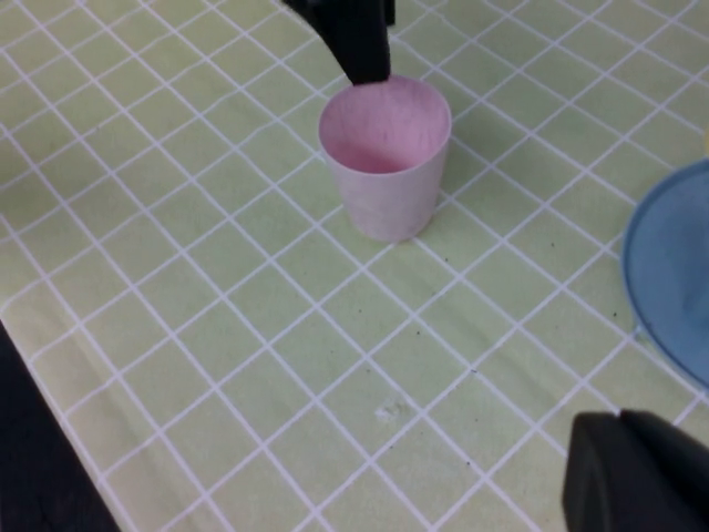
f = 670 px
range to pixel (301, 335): 16.8 inches
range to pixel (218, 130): 20.9 inches
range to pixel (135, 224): 19.4 inches
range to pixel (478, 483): 14.5 inches
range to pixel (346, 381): 16.0 inches
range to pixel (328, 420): 15.6 inches
